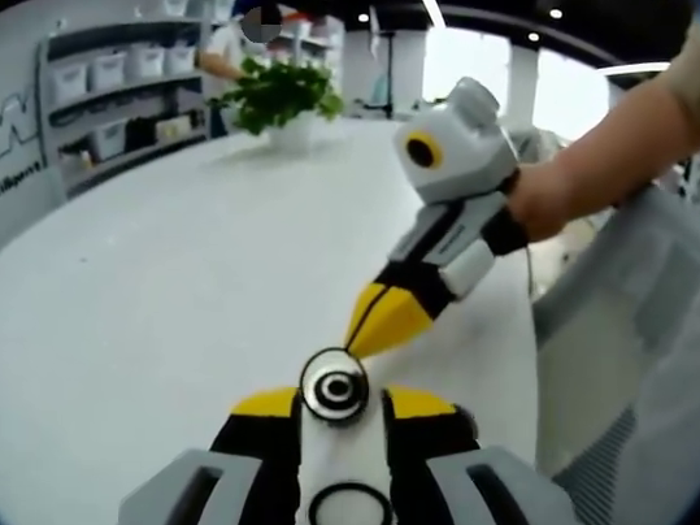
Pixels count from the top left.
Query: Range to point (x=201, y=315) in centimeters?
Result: The depth of point (x=201, y=315) is 23.1 centimetres.
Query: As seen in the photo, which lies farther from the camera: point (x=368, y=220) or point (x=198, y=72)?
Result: Of the two, point (x=368, y=220) and point (x=198, y=72), the farther is point (x=198, y=72).
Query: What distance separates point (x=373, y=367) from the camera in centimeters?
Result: Point (x=373, y=367) appears at a camera distance of 19.9 centimetres.
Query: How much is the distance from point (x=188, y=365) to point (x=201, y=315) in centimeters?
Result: The straight-line distance between point (x=188, y=365) and point (x=201, y=315) is 5.9 centimetres.
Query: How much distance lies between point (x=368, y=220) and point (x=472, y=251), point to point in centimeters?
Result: A string stretched from point (x=368, y=220) to point (x=472, y=251) would measure 26.5 centimetres.
